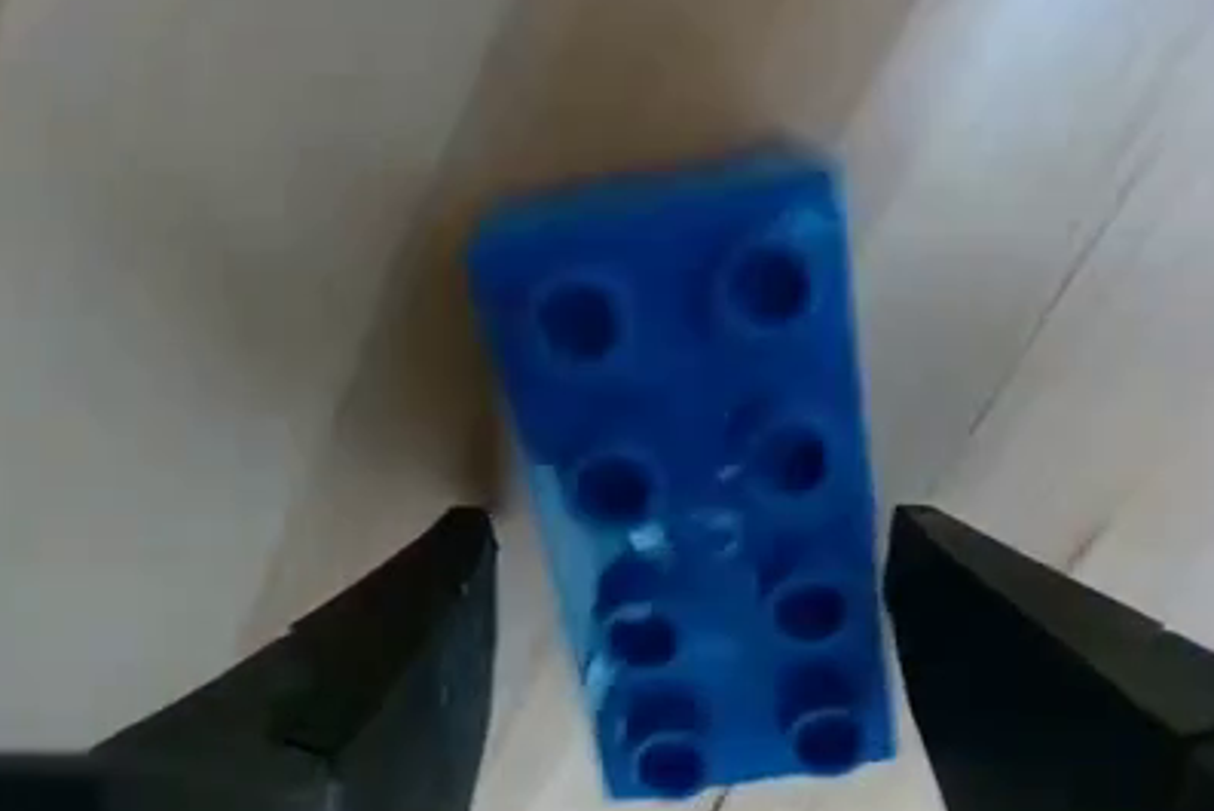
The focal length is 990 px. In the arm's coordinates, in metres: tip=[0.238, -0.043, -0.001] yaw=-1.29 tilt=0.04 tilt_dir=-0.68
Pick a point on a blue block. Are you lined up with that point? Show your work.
Blue block: pixel (662, 276)
Going straight down, the gripper lands at: (688, 557)
Error right in the picture ≈ -0.005 m
Error up in the picture ≈ 0.034 m
Picture right, in the arm's axes = (cos(yaw), sin(yaw)) = (cos(-1.29), sin(-1.29)) = (0.277, -0.961)
Picture up, in the arm's axes = (-sin(yaw), cos(yaw)) = (0.961, 0.277)
Move = error right × picture right + error up × picture up = -0.005 × (0.277, -0.961) + 0.034 × (0.961, 0.277) = (0.031, 0.014) m
New position = tip + move = (0.238, -0.043) + (0.031, 0.014) = (0.269, -0.029) m
Length of the move = √(0.031² + 0.014²) = 0.034 m
Lined up (within 0.02 m)? 0.034 ≥ 0.02, so no
